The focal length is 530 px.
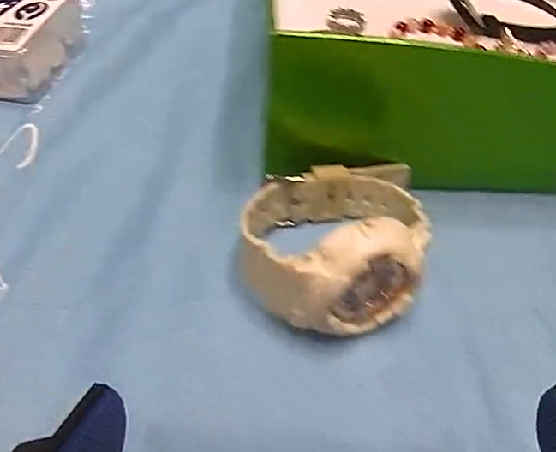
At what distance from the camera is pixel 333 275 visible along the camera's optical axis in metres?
0.151

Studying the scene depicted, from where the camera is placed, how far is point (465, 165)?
0.208 m

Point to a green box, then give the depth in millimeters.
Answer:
(511,115), 184 millimeters

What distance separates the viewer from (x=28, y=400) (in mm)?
157

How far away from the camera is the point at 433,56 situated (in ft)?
0.540

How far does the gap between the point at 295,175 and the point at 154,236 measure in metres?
0.061

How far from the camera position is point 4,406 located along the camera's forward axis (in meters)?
0.155

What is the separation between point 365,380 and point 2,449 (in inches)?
4.92

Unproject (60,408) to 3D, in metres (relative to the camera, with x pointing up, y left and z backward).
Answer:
(-0.059, 0.073, -0.156)

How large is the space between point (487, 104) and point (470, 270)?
0.213 ft

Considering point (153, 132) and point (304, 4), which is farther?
point (304, 4)

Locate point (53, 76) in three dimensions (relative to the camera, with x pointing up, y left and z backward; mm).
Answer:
(79, 120, -254)

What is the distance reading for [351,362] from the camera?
0.172 m

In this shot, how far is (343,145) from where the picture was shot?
199 millimetres

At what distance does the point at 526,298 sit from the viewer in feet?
0.623

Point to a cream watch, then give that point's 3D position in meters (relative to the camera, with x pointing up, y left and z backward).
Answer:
(334, 254), at (-0.008, -0.016, -0.153)

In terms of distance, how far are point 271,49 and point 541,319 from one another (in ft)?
0.465

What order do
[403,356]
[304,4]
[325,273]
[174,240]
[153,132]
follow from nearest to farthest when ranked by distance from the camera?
[325,273]
[403,356]
[174,240]
[153,132]
[304,4]
